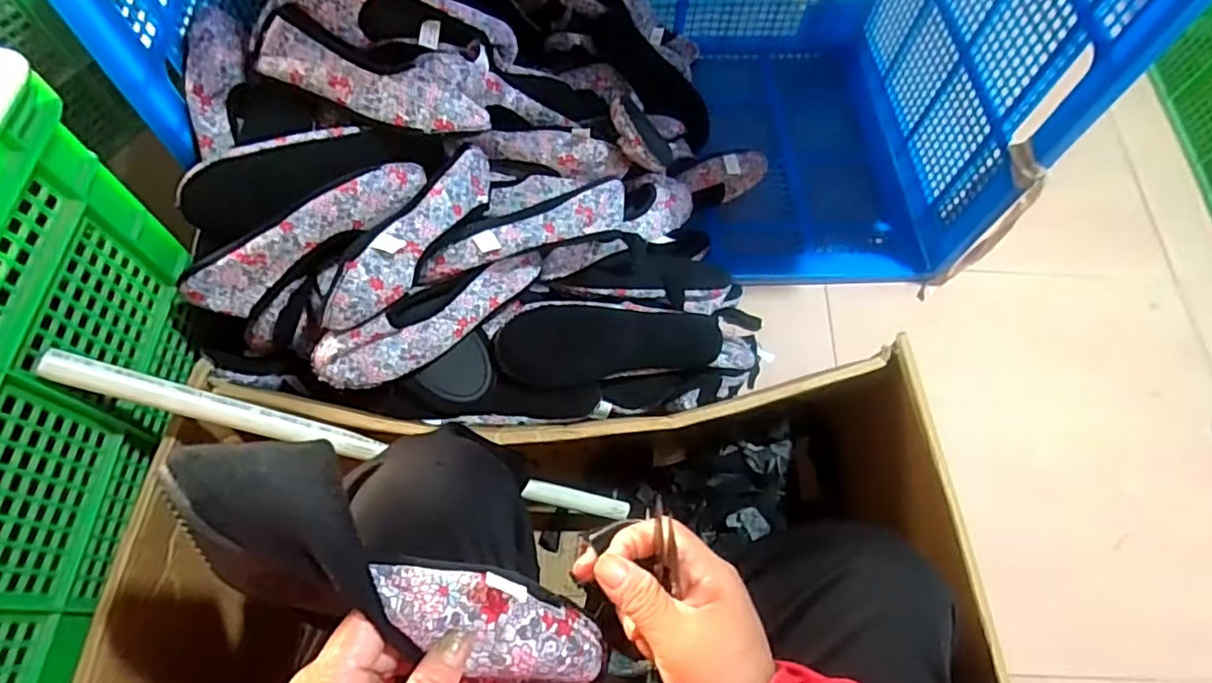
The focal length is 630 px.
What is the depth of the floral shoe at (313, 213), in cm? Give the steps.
Edge pixels: (187, 302), (423, 135)
Real span across the view ≈ 29.0 cm
Span in pixels = sqrt((423 - 187)^2 + (302 - 135)^2) = 289 px
Depth = focal length * real span / span in pixels = 630 * 29.0 / 289 = 63.2 cm
